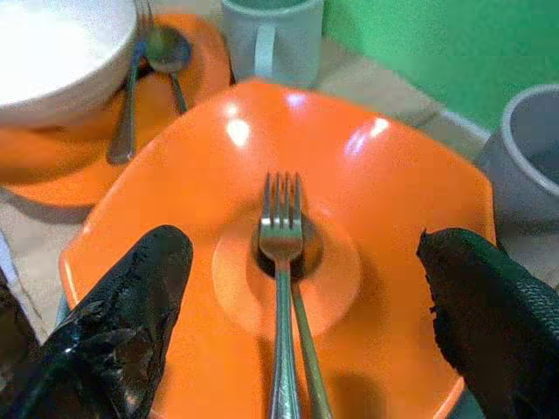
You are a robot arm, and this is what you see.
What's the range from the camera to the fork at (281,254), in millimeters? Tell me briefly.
From the lens, the fork at (281,254) is about 196 millimeters away.
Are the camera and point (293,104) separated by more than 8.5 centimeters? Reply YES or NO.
YES.
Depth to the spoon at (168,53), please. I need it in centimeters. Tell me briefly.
The spoon at (168,53) appears at a camera distance of 30.0 centimeters.
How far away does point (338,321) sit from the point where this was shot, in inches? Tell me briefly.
Point (338,321) sits 7.2 inches from the camera.
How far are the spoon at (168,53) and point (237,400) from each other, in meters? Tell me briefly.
The 3D distance between the spoon at (168,53) and point (237,400) comes to 0.271 meters.
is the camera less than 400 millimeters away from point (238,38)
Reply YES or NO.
YES.
